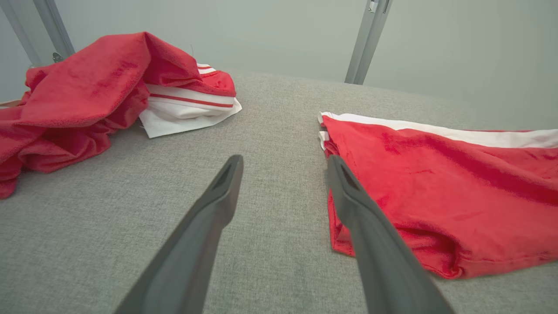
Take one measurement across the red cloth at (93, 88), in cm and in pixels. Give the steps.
Real span ≈ 8.3 cm
Endpoints: (77, 52), (113, 132)
Apparent span = √((113 - 77)² + (132 - 52)²) = 88 px
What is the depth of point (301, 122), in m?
0.271
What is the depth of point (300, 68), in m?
0.665
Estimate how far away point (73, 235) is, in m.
0.150
